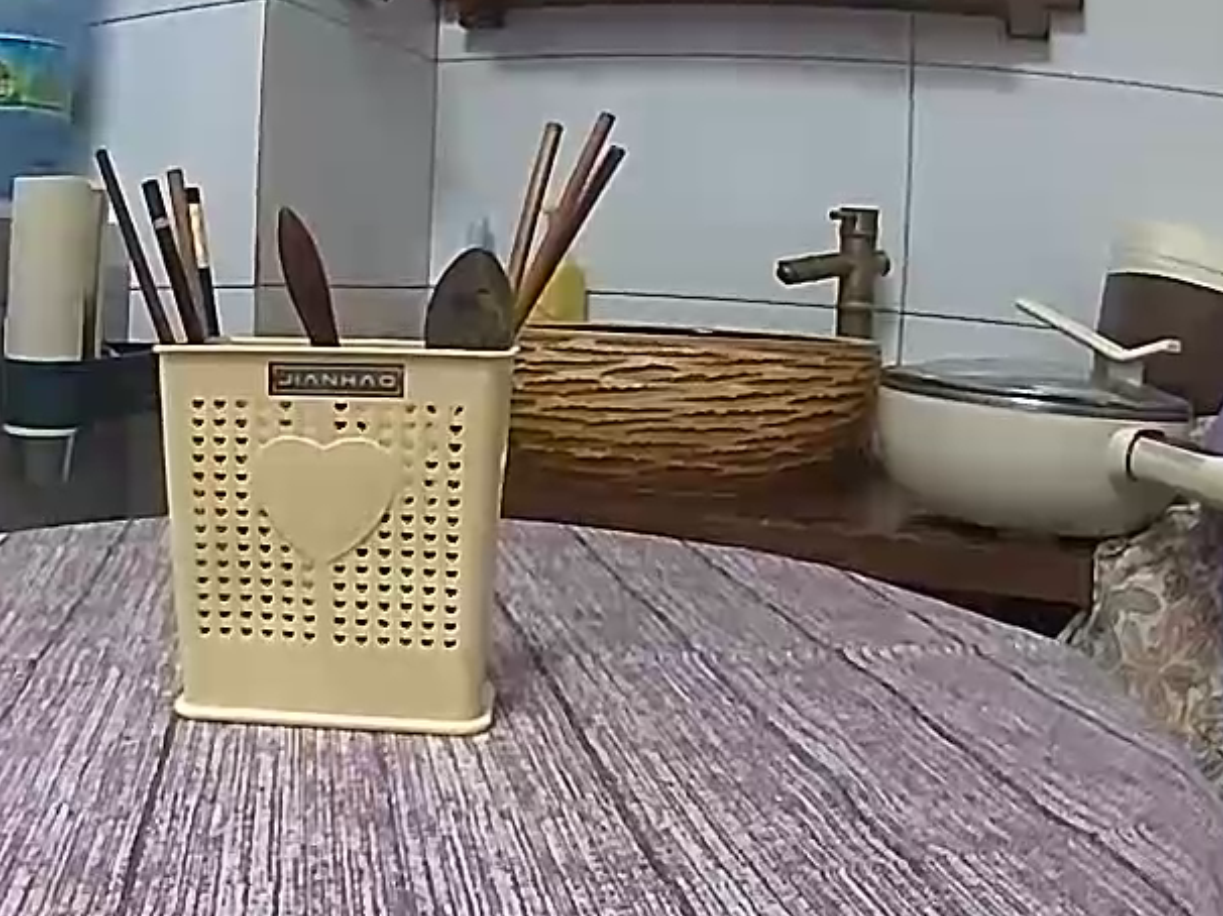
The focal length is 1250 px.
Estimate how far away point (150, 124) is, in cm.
118.1
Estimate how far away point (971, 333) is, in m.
1.35
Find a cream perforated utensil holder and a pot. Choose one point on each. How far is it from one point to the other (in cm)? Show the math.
Cream perforated utensil holder: at (323, 485), depth ~ 48.0 cm
Pot: at (1030, 448), depth ~ 91.9 cm
Offset across the image ~ 47.5 cm
Depth offset = 91.9 - 48.0 = 43.9 cm
Straight-line distance = sqrt(offset across the image**2 + depth offset**2) = sqrt(47.5**2 + 43.9**2) = 64.7 cm
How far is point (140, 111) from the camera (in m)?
1.18
